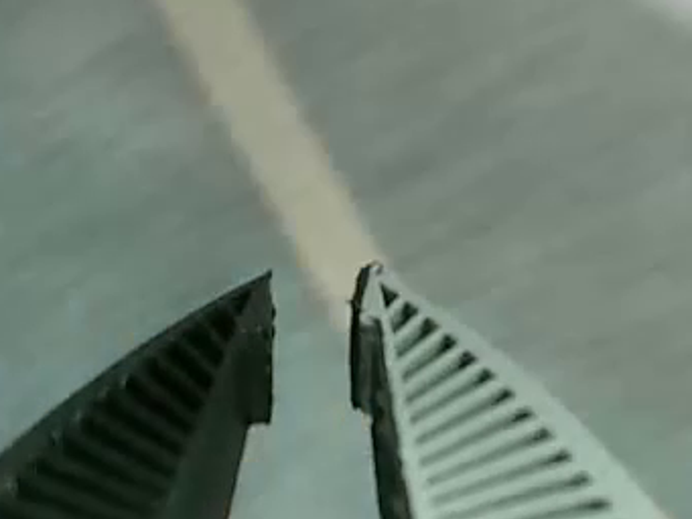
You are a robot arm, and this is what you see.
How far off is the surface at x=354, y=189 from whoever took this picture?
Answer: 0.206 m
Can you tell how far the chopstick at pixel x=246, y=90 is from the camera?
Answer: 0.213 m
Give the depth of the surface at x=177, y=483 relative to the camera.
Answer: 0.094 m
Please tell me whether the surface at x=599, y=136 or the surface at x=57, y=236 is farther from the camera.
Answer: the surface at x=599, y=136
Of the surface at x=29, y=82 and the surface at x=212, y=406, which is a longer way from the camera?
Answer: the surface at x=29, y=82
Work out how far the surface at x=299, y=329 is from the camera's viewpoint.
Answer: 0.189 m
